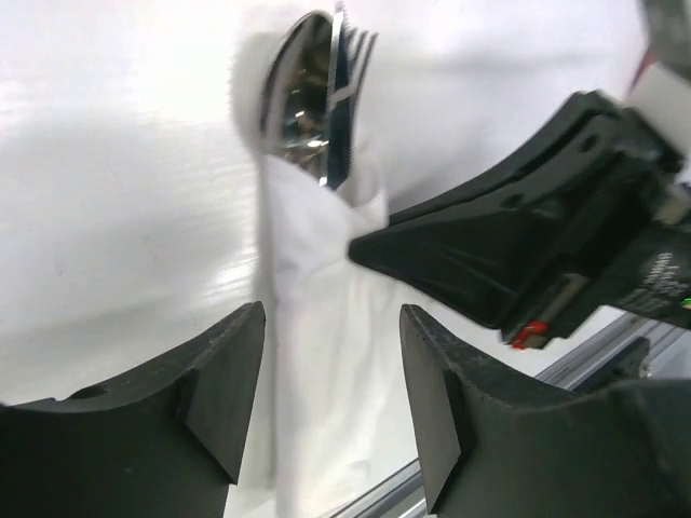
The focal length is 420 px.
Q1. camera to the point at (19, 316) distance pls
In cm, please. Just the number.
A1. 14.6

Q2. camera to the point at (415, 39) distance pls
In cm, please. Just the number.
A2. 22.1

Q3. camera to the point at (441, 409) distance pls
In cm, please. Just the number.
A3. 8.8

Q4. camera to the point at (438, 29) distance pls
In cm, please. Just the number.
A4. 22.9

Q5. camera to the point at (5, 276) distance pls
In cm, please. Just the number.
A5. 14.2

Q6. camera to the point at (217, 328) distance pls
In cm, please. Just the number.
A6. 11.6

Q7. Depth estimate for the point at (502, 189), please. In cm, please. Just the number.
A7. 18.1

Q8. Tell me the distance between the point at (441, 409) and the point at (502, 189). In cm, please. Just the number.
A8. 12.2

